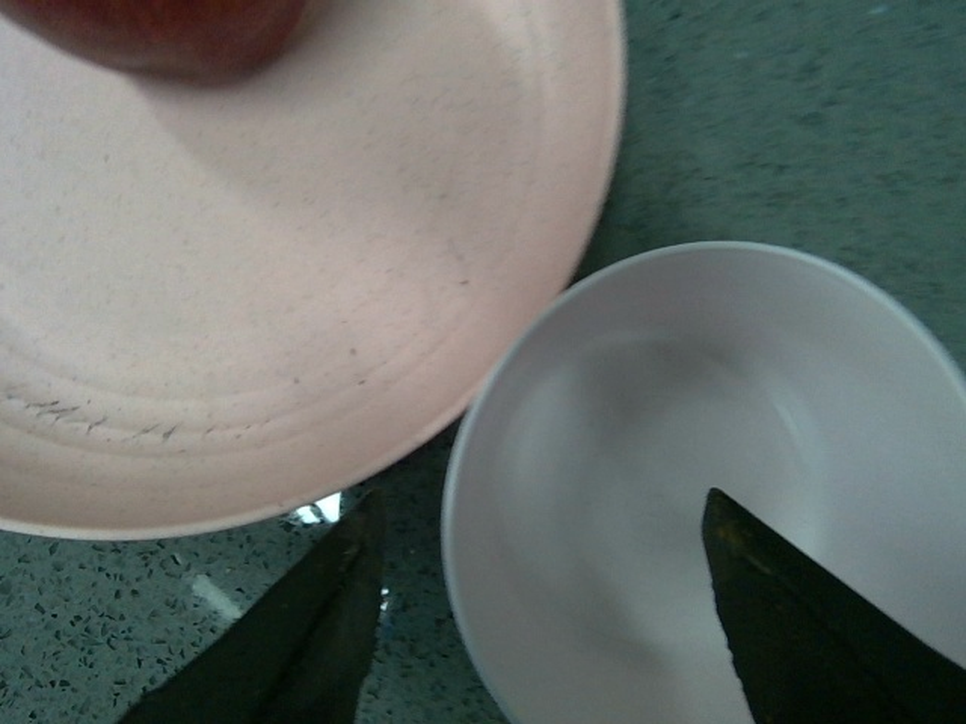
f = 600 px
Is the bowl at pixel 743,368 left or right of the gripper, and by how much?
Probably 6.2 cm right.
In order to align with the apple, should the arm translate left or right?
The answer is left.
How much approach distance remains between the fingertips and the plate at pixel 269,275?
That'd be 7.6 cm.
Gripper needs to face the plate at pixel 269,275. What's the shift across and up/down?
Approximately 6.6 cm left and 1.1 cm up.
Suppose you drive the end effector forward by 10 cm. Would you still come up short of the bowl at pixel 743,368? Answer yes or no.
No.
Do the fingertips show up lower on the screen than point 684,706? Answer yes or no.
No.
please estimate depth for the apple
About 14.4 cm from the camera.
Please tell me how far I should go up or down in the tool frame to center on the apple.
Offset is 6.6 cm up.
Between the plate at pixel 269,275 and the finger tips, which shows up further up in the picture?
The plate at pixel 269,275 is further up in the picture.
